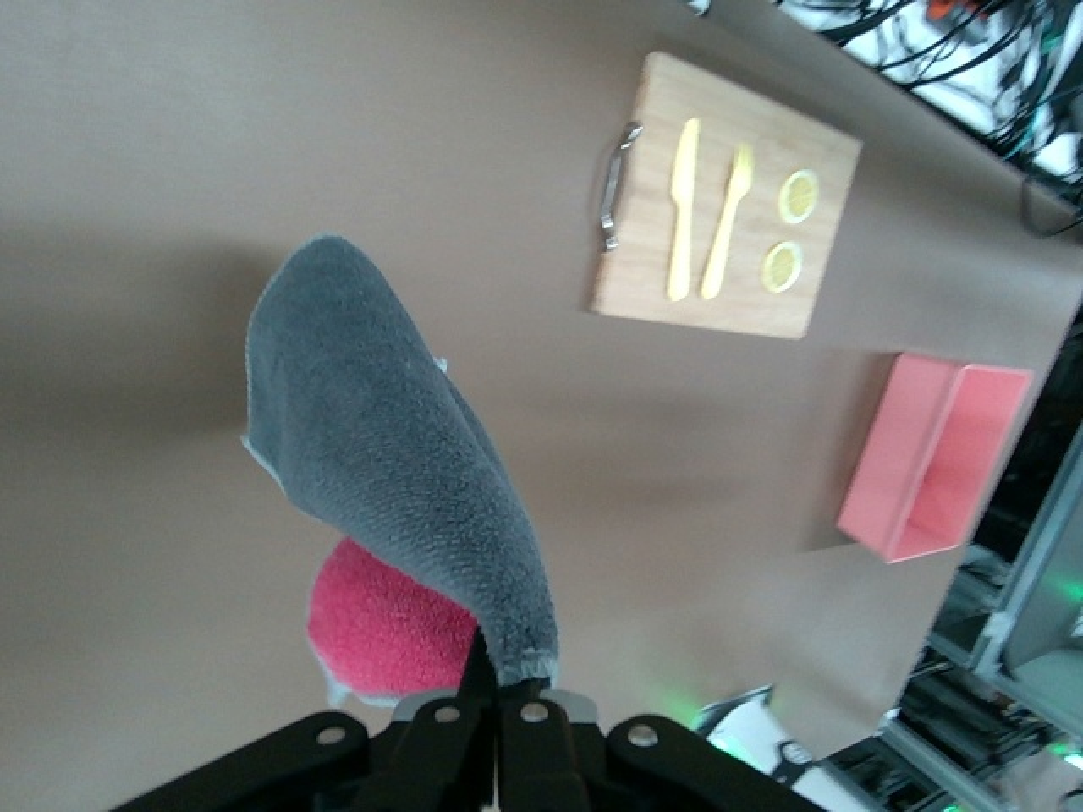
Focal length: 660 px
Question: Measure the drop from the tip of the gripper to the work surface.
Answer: I'd estimate 40 cm.

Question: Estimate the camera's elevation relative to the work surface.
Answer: It's 51 cm up.

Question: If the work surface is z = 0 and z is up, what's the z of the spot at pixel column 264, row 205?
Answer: It's 0 cm up.

